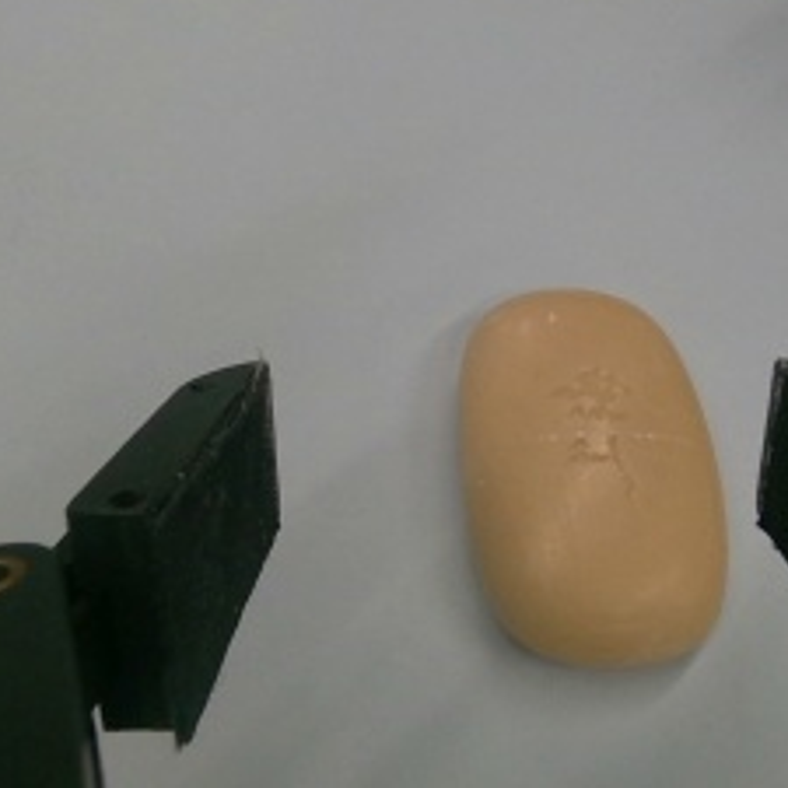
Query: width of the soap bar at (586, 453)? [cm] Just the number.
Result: 5.4
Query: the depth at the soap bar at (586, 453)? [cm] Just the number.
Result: 16.1
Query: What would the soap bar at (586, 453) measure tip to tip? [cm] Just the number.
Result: 8.7
